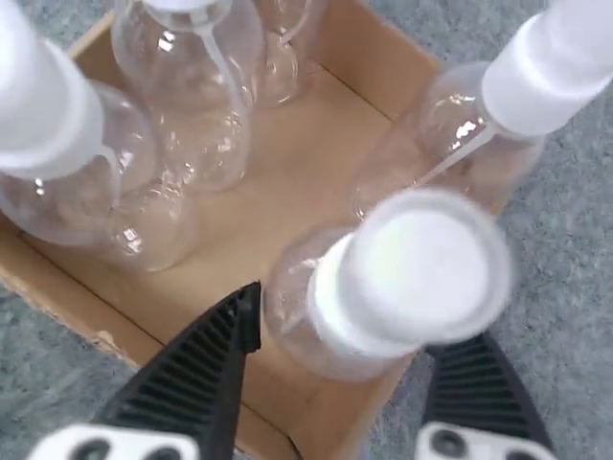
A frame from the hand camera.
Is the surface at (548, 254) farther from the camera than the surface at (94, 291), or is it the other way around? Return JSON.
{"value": "surface at (548, 254)"}
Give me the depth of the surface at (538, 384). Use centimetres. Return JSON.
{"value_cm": 23.6}
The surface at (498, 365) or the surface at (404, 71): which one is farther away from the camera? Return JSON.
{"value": "surface at (404, 71)"}
